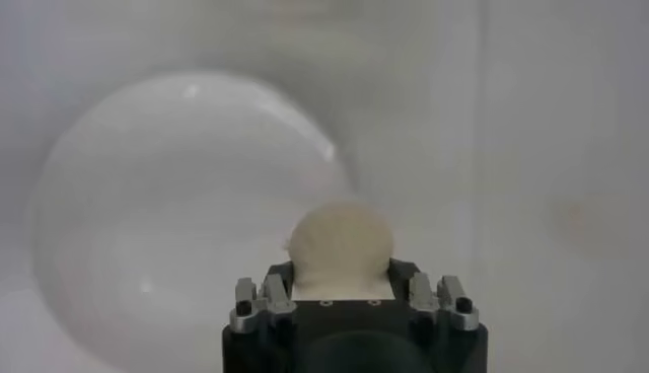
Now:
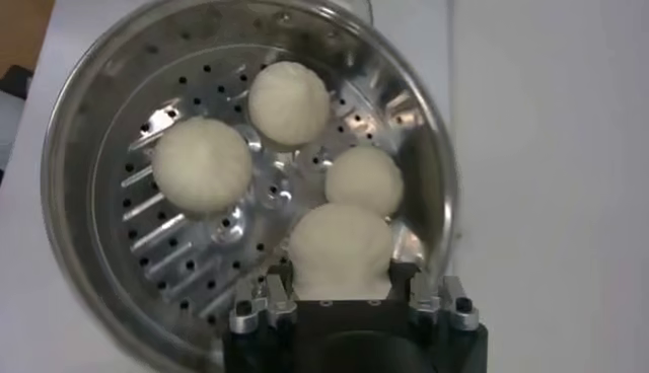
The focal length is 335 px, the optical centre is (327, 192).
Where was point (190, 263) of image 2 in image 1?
out of view
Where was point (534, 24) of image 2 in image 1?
out of view
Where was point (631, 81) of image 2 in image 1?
out of view
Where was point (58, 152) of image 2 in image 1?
out of view
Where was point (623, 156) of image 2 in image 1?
out of view
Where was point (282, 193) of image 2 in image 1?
out of view
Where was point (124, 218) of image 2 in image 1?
out of view
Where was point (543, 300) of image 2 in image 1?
out of view
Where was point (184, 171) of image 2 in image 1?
out of view
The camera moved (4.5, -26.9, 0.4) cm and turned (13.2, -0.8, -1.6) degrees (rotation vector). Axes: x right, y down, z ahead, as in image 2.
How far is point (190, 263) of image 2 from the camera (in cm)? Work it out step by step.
In image 1: out of view, so can't triangulate
Depth by eye ≈ 26.8 cm
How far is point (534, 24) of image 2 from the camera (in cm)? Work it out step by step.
In image 1: out of view, so can't triangulate
Depth by eye ≈ 47.6 cm
